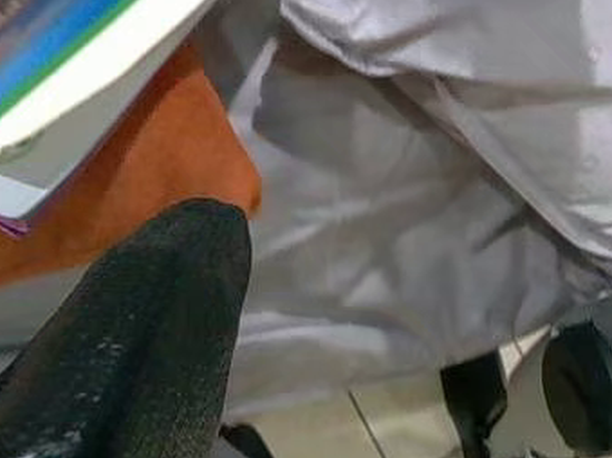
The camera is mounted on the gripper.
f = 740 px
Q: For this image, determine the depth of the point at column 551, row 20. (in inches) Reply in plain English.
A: From the lens, the point at column 551, row 20 is about 13.2 in away.
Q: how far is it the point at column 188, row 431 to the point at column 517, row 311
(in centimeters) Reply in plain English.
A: In the real scene, the point at column 188, row 431 and the point at column 517, row 311 are separated by 46.7 cm, point to point.
